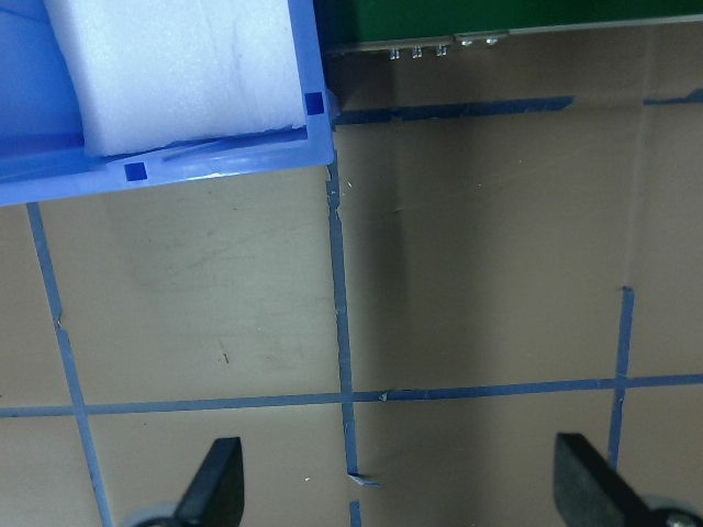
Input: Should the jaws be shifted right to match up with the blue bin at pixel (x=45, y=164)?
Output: no
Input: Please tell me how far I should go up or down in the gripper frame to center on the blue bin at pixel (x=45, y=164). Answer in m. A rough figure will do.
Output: 0.10 up
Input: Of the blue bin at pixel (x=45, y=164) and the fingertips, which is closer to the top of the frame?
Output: the blue bin at pixel (x=45, y=164)
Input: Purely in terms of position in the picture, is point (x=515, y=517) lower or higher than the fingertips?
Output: lower
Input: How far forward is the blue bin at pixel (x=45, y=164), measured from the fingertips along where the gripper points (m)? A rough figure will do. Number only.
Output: 0.17
